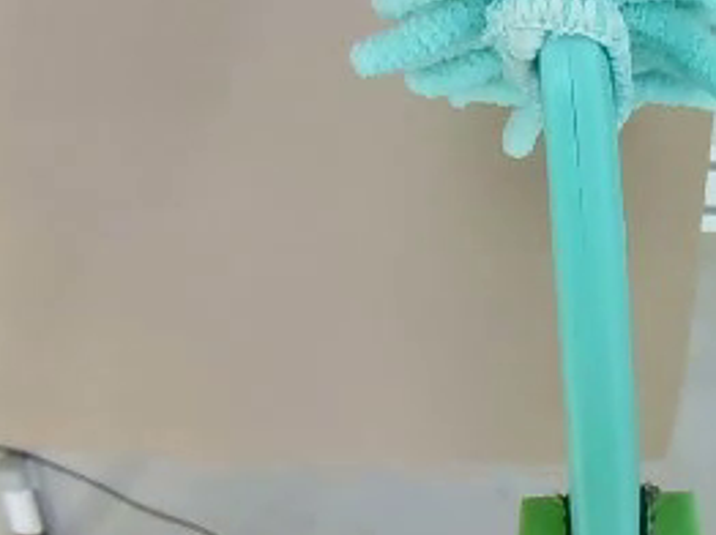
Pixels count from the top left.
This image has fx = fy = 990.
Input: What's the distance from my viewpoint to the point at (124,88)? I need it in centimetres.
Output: 45.5
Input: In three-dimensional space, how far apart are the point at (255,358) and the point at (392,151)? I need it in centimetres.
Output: 13.0
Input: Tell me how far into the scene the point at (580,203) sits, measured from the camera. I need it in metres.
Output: 0.125
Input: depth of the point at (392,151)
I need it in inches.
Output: 17.9
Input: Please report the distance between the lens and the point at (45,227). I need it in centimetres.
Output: 48.7
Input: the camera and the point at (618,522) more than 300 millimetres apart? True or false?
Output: False.
